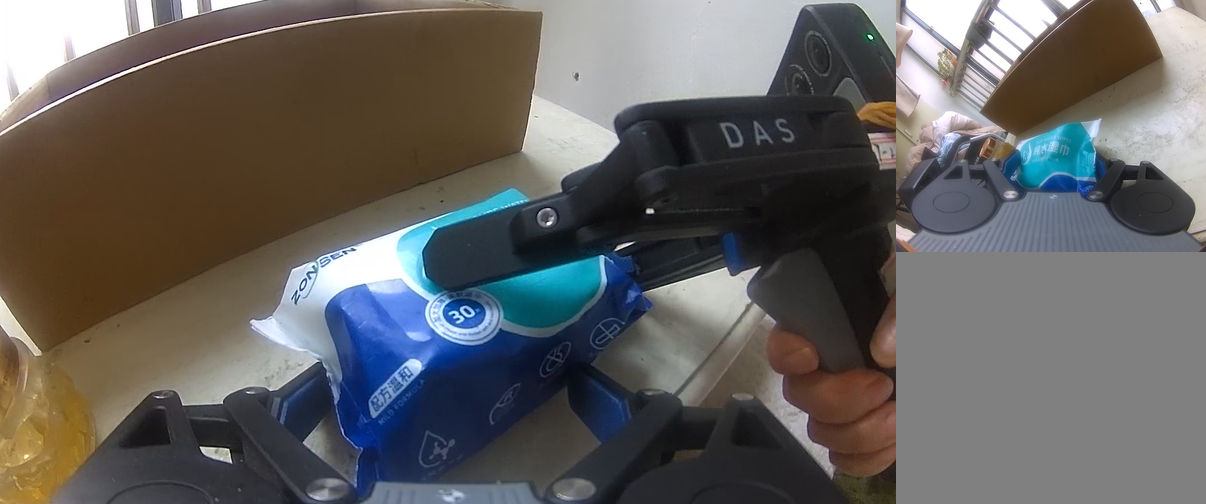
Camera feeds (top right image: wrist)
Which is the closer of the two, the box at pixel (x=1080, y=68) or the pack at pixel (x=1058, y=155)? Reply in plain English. I'd say the pack.
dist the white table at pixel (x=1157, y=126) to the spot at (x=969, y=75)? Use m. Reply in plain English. About 1.452 meters, straight-line.
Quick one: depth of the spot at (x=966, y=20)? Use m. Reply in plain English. Its depth is about 0.803 meters.
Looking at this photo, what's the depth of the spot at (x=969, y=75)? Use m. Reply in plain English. The spot at (x=969, y=75) sits about 1.183 meters away.
